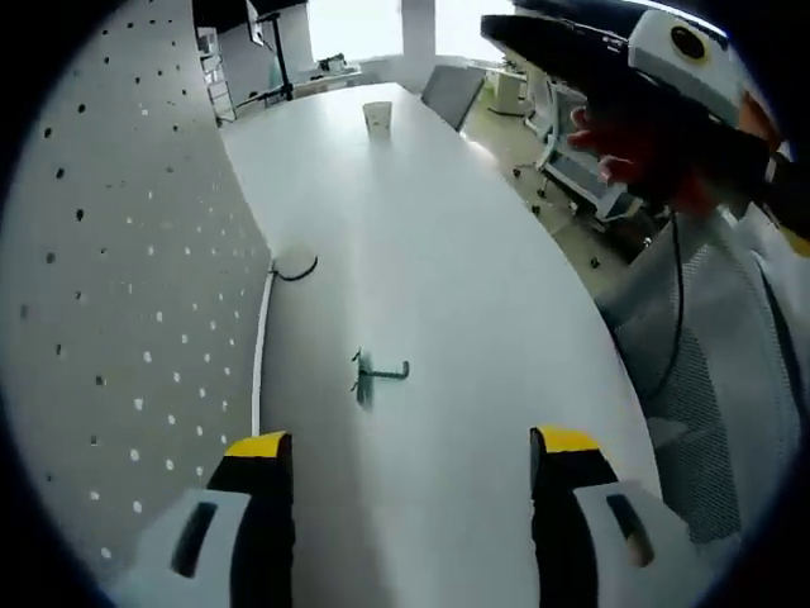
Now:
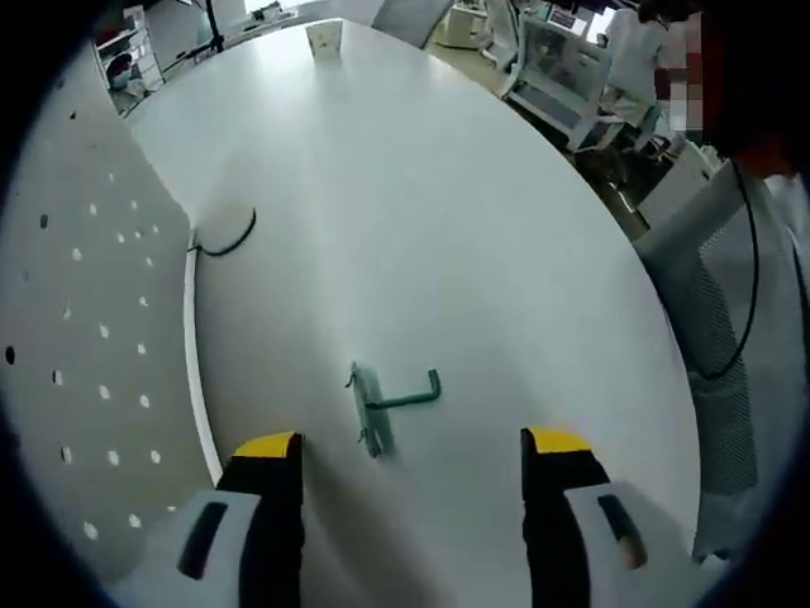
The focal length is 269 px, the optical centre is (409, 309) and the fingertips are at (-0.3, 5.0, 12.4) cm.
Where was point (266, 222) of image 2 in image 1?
[325, 263]
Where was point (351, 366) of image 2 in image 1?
[358, 349]
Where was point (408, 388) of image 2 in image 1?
[389, 367]
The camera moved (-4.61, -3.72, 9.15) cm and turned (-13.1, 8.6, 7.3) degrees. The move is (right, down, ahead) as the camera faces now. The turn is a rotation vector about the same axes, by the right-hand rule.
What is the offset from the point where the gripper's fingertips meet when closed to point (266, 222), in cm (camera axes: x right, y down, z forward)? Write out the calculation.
Same point in image 1: (325, 263)
Lens distortion: too large to triangulate
Depth by eye ≈ 16.4 cm
Right of the camera ≈ -10.1 cm
Down from the camera ≈ -6.2 cm
Offset = (right, down, depth) - fingertips = (-10.1, -6.2, 16.4) - (-0.3, 5.0, 12.4) = (-9.8, -11.2, 4.0) cm
Between the fingers? no
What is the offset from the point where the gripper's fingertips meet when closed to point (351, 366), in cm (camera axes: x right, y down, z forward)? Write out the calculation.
Same point in image 1: (358, 349)
Lens distortion: small
Corrected for the turn = (358, 349) rotated by (13.1, -8.6, -7.3) degrees = (317, 297)
Parallax in y = 297 - 366 = -69 px
Pixels from centre = 297 - 309 = -12 px
Depth = (focal length * move down - pixels from centre * move ahead) / parallax = (269 * (-3.72) - (-12) * 9.15) / (-69) = (-1000.68 - (-109.8)) / (-69) = -890.88 / (-69) = 12.9 cm
Right of the camera = (x - centre x) * depth / focal length = (351 - 409) * 12.9 / 269 = -2.8 cm
Down from the camera = (y - centre y) * depth / focal length = (366 - 309) * 12.9 / 269 = 2.7 cm
Offset = (right, down, depth) - fingertips = (-2.8, 2.7, 12.9) - (-0.3, 5.0, 12.4) = (-2.5, -2.3, 0.5) cm
Between the fingers? no
